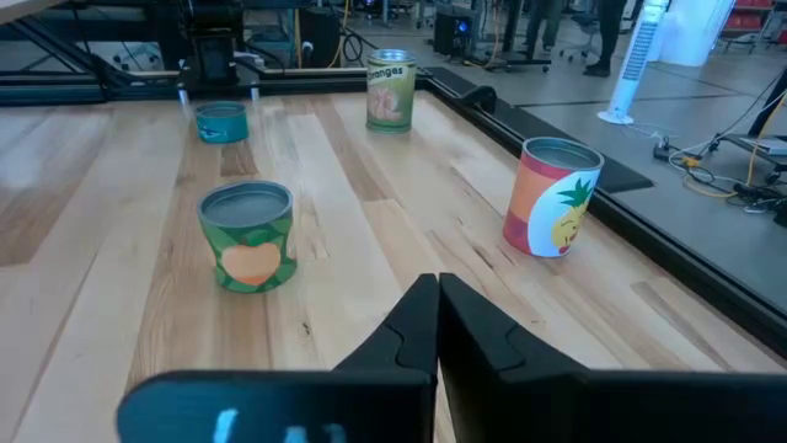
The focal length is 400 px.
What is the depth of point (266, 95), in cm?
68.4
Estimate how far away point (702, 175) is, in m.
2.714
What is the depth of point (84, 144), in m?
0.480
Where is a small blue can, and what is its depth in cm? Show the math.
Pixel: (223, 124)
Opposite edges: (197, 126), (247, 119)
Size in pixels = √((247 − 197)² + (126 − 119)²) = 50 px
True size ≈ 6.2 cm
Depth = focal length × true size / size in pixels = 400 × 6.2 / 50 = 49.6 cm
